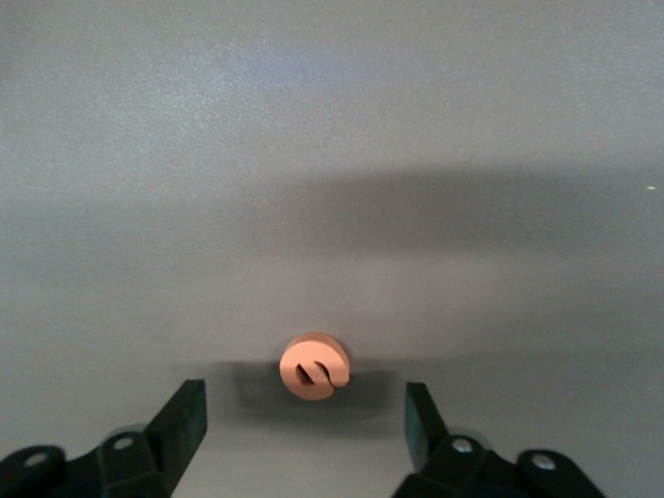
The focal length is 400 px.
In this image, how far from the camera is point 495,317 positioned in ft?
0.498

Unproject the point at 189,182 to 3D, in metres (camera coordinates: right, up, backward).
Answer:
(-0.054, 0.025, -0.148)

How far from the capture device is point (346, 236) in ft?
0.487

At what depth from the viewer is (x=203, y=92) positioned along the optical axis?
0.140 meters

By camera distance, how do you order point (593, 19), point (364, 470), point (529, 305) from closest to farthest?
point (593, 19) < point (529, 305) < point (364, 470)

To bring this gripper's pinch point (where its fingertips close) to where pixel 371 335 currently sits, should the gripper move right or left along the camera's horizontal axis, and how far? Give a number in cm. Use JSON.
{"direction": "right", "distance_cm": 2.5}

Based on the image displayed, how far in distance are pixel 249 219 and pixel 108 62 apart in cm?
7.3

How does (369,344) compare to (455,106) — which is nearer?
(455,106)

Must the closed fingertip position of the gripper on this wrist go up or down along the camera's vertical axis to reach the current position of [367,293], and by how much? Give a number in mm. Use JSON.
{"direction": "up", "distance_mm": 44}

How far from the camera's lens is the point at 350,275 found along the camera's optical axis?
5.99 inches

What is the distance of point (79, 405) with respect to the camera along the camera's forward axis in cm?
17.5

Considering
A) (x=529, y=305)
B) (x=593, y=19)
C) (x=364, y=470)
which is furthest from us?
(x=364, y=470)

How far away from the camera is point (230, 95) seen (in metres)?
0.140

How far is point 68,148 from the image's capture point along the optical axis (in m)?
0.148

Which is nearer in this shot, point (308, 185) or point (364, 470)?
point (308, 185)

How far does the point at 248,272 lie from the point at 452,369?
0.292 ft

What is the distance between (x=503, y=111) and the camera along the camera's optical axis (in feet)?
0.441

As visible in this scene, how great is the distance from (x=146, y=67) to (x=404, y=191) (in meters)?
0.100

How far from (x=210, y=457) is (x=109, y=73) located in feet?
0.527

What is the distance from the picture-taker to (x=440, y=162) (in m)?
0.140

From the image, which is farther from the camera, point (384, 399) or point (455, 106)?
point (384, 399)

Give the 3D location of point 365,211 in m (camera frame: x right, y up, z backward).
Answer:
(0.011, 0.014, -0.146)

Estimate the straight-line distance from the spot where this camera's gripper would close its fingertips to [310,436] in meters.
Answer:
0.020

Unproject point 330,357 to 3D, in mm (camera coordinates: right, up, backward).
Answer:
(-2, -41, -153)

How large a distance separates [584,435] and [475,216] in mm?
102

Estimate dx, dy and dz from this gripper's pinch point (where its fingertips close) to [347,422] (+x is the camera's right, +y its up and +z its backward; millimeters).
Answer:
(16, -12, -4)

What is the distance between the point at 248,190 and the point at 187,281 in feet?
0.146
